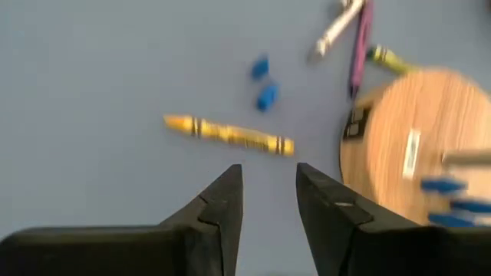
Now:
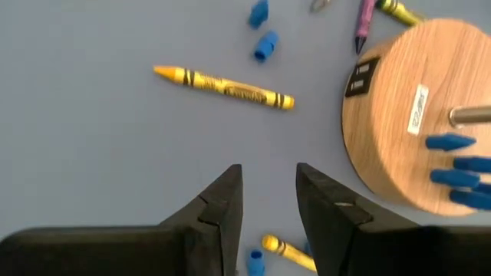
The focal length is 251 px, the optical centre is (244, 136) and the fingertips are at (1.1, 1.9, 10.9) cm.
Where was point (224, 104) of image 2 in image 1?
[228, 152]
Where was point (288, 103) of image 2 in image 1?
[289, 150]
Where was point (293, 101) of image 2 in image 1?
[293, 147]
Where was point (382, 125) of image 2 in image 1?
[378, 166]
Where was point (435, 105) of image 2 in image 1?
[428, 148]
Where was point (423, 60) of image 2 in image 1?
[413, 106]
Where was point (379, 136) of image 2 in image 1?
[376, 177]
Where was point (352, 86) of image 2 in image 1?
[348, 130]
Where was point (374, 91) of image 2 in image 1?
[369, 134]
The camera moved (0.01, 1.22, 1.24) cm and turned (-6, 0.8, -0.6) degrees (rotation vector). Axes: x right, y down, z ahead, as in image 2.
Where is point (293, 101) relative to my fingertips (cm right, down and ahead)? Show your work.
Same point in image 1: (293, 147)
Lens distortion: small
Corrected for the turn = (293, 147) rotated by (6, -0.8, 0.6) degrees = (289, 121)
Parallax in y = 121 - 101 = 20 px
Pixels from centre = 121 - 136 = -15 px
Depth = (focal length * move down - pixels from centre * move ahead) / parallax = (251 * 1.22 - (-15) * 1.24) / 20 = (306.22 - (-18.6)) / 20 = 324.82 / 20 = 16.2 cm
Right of the camera = (x - centre x) * depth / focal length = (293 - 244) * 16.2 / 251 = 3.2 cm
Down from the camera = (y - centre y) * depth / focal length = (101 - 136) * 16.2 / 251 = -2.3 cm
From the fingertips = (right, down, depth) - fingertips = (3.2, -2.3, 16.2) - (1.1, 1.9, 10.9) = (2.1, -4.2, 5.3) cm
Would the fingertips close on that exact spot? no
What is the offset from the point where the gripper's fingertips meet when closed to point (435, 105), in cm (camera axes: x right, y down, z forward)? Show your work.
Same point in image 1: (428, 148)
Lens distortion: small
Corrected for the turn = (428, 148) rotated by (6, -0.8, 0.6) degrees = (423, 124)
Parallax in y = 124 - 105 = 19 px
Pixels from centre = 124 - 136 = -12 px
Depth = (focal length * move down - pixels from centre * move ahead) / parallax = (251 * 1.22 - (-12) * 1.24) / 19 = (306.22 - (-14.88)) / 19 = 321.1 / 19 = 16.9 cm
Right of the camera = (x - centre x) * depth / focal length = (435 - 244) * 16.9 / 251 = 12.9 cm
Down from the camera = (y - centre y) * depth / focal length = (105 - 136) * 16.9 / 251 = -2.1 cm
From the fingertips = (right, down, depth) - fingertips = (12.9, -2.1, 16.9) - (1.1, 1.9, 10.9) = (11.8, -4.0, 6.0) cm
Would the fingertips close on that exact spot? no
